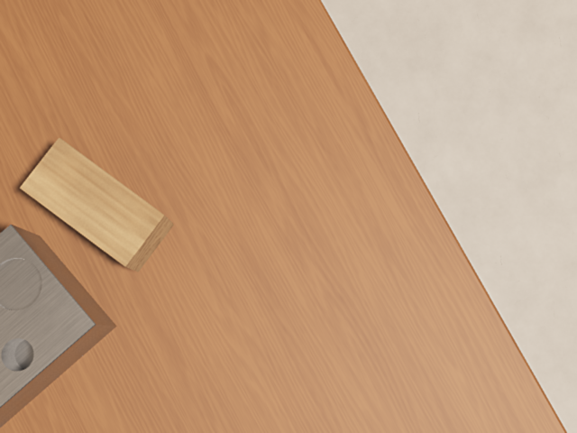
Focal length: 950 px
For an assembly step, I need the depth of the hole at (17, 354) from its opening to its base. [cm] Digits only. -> 3
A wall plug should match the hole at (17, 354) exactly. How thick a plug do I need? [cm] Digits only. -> 2
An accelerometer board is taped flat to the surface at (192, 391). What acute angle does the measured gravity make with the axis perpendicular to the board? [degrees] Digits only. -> 0
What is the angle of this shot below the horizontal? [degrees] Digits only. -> 83
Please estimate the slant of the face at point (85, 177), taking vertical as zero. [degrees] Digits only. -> 90
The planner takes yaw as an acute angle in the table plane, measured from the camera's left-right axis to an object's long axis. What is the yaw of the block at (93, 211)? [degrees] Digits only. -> 36
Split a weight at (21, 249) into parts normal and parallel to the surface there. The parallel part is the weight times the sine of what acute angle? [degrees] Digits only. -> 0
